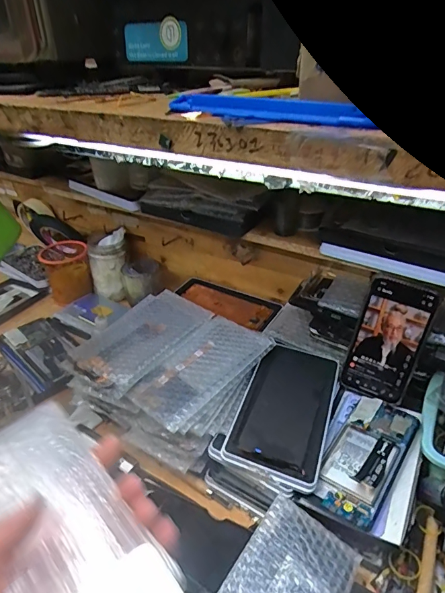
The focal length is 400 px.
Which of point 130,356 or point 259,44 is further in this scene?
point 130,356

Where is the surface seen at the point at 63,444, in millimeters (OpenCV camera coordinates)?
(-114, 106, 289)

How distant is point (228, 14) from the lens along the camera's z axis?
0.269 metres

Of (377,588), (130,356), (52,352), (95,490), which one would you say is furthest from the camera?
(52,352)

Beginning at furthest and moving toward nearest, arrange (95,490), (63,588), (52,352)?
1. (52,352)
2. (95,490)
3. (63,588)

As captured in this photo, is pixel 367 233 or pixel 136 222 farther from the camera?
pixel 136 222

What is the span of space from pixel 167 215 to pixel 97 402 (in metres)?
0.289

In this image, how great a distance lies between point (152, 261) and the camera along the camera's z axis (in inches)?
30.23

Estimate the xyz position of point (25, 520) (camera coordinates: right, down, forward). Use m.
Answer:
(-0.116, 0.131, 0.237)

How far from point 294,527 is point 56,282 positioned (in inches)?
23.71

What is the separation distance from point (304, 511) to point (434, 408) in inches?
7.73

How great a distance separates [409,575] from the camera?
376 mm

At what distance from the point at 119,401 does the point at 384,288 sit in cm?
32.7

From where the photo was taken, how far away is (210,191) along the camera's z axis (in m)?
0.536

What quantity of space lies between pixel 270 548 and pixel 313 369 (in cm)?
21.5

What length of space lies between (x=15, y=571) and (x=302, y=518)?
0.838ft

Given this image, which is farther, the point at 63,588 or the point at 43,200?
the point at 43,200

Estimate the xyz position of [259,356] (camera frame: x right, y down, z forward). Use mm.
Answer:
(46, 75, 504)

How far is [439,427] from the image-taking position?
0.499 metres

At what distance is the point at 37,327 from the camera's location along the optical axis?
2.277ft

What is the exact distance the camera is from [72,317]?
2.356 ft

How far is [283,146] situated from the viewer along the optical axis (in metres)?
0.181

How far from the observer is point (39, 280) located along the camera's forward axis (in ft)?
2.696
